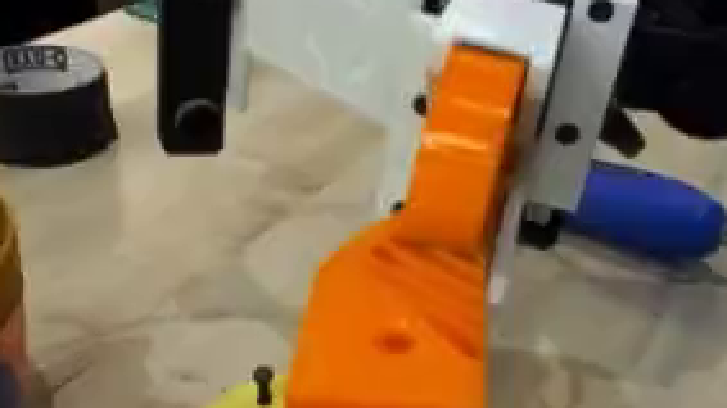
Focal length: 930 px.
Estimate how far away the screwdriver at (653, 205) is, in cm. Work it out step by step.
Real span ≈ 4.8 cm
Edges: (640, 255), (662, 176)
Span in the image = √((662 − 640)² + (255 − 176)²) = 82 px
Distance from the camera = focal length × real span / span in the image = 930 × 4.8 / 82 = 54.4 cm
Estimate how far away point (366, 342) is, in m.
0.197
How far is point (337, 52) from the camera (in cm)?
34.5
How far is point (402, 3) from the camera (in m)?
0.319
